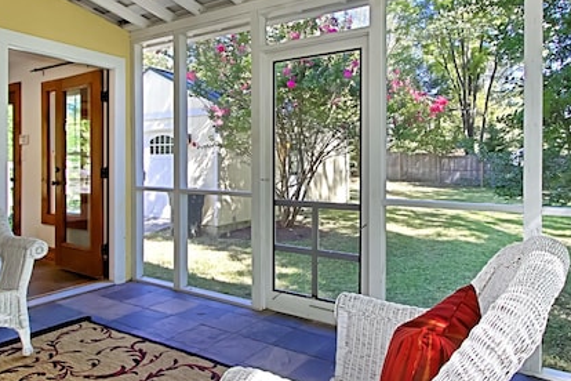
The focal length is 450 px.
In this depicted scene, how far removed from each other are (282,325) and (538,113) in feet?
7.39

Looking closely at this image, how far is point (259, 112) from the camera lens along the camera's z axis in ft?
12.1

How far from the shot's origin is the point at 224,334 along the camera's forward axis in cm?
323

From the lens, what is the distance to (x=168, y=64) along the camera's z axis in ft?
15.5

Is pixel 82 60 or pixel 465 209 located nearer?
pixel 465 209

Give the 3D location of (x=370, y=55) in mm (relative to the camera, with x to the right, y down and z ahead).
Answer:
(601, -950, 3093)

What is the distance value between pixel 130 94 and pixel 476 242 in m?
3.49

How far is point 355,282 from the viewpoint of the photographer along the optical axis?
334 cm

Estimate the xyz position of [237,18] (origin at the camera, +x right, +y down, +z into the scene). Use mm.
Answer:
(-402, -1470, 3765)

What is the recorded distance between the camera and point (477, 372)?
36.2 inches

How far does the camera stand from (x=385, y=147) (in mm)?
3118

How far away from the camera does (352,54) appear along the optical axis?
3251 millimetres

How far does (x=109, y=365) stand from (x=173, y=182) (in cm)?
199

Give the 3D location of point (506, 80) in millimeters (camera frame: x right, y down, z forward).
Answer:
(1362, -675, 2682)

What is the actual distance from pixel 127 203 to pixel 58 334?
1611 millimetres

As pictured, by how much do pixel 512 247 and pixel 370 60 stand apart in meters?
1.98

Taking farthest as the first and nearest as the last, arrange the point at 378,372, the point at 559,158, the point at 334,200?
the point at 334,200 > the point at 559,158 > the point at 378,372

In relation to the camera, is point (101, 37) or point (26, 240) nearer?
point (26, 240)

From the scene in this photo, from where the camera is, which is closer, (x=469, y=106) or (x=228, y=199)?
(x=469, y=106)

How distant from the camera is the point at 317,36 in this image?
11.0 feet

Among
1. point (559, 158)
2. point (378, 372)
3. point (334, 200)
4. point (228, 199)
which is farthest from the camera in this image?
point (228, 199)

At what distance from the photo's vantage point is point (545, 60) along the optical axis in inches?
99.9

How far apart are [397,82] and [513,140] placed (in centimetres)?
85
